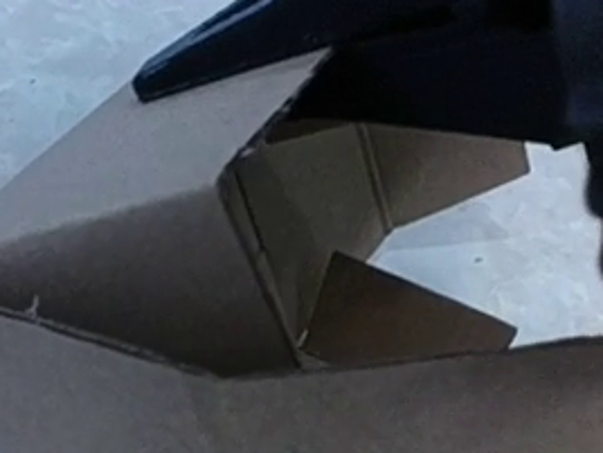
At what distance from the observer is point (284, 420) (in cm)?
8.7

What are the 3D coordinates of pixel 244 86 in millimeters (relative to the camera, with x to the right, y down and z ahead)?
(-9, -22, 123)

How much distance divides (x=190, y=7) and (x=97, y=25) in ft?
0.190

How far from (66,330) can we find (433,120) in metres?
0.068

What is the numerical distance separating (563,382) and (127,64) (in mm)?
300

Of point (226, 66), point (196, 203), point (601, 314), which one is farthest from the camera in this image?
point (601, 314)

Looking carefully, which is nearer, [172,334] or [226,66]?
[172,334]

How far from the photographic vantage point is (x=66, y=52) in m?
0.344

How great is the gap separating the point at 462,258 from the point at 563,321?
4.6 cm

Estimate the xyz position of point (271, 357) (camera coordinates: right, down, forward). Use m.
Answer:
(-0.004, 0.016, 0.094)

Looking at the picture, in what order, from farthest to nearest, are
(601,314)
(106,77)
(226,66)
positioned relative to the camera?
(106,77) > (601,314) > (226,66)

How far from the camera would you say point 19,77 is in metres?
0.318

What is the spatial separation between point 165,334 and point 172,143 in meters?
0.027

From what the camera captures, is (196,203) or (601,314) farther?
(601,314)

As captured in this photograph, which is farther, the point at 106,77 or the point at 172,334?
the point at 106,77

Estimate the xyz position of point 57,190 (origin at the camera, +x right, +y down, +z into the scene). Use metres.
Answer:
(-0.035, -0.005, 0.112)

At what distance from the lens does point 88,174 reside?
0.112 meters

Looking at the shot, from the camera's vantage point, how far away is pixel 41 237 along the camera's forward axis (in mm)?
101

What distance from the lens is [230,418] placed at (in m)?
0.088

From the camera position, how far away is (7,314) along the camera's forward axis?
0.102 metres

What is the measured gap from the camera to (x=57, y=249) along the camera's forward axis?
100 millimetres

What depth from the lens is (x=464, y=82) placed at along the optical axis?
0.407 ft
